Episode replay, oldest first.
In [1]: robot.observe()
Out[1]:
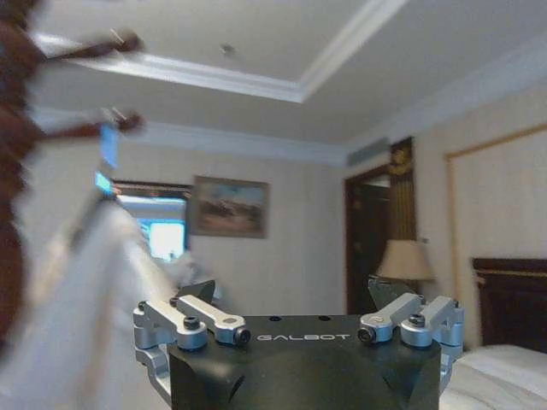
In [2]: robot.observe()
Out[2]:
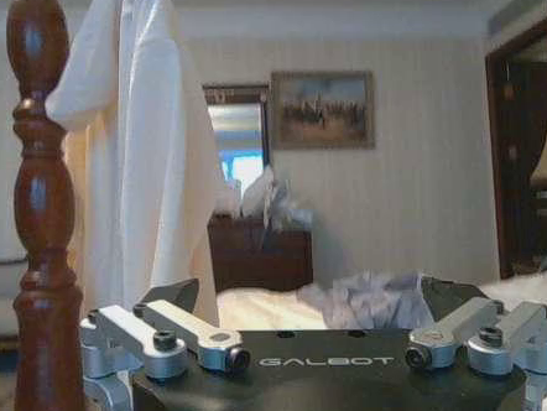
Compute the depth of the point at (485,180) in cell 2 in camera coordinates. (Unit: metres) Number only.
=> 3.90
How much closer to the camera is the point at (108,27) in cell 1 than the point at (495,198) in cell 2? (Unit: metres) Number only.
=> 1.74
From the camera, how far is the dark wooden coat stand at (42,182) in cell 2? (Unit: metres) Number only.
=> 0.68
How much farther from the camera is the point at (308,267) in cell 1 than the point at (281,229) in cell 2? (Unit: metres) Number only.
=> 0.58
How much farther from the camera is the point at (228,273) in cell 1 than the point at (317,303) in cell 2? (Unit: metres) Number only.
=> 1.97
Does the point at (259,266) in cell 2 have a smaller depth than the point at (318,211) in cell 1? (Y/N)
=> Y
